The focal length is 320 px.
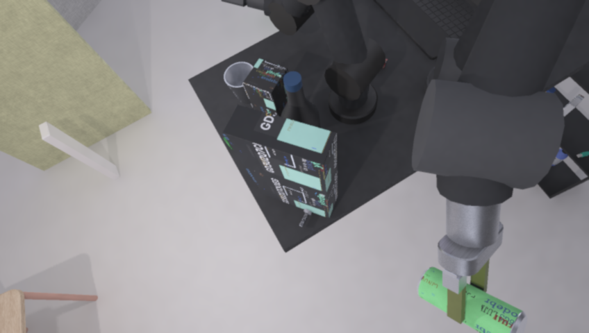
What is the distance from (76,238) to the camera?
5.946 feet

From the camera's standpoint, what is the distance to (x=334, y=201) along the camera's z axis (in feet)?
2.37

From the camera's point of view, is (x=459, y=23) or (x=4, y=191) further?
(x=4, y=191)

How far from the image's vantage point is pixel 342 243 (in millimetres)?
1618

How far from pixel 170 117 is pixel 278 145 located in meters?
1.80

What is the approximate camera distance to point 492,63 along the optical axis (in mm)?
321

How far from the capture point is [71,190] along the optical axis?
6.383ft

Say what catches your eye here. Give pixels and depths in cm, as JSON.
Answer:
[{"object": "box", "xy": [286, 158], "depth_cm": 49.1}, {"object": "cup", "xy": [237, 79], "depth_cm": 87.0}, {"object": "can", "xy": [476, 306], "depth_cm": 43.5}]

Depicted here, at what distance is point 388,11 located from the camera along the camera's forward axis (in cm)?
94.4

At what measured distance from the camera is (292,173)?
54.3 centimetres

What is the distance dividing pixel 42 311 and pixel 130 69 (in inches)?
62.40

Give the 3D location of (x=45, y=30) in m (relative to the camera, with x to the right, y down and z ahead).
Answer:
(-1.107, -0.607, 1.421)

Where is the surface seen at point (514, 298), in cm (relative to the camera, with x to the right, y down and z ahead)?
(98.1, 59.0, 142.7)

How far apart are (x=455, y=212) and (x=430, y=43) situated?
658mm

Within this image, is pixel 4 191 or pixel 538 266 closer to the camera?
pixel 538 266

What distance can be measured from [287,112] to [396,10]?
588 millimetres

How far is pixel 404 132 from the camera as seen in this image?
0.79 m
